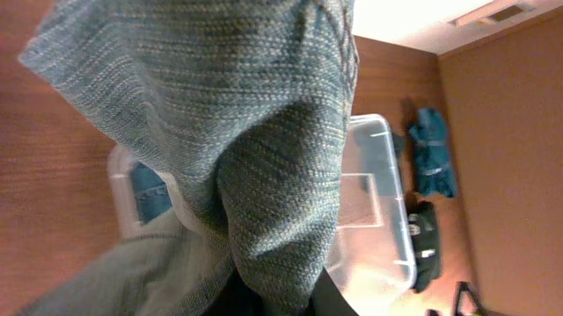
| camera depth of the garment at (428,131) | 28.1 inches |
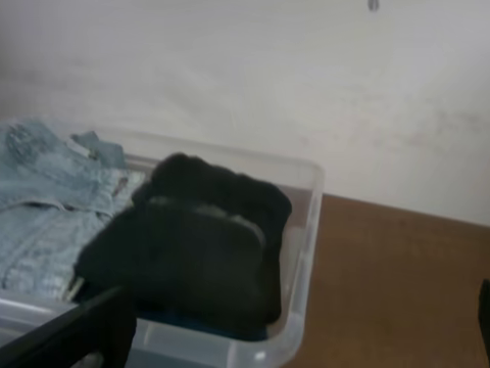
| camera depth of the black garment at (191,262) | 8.2 inches |
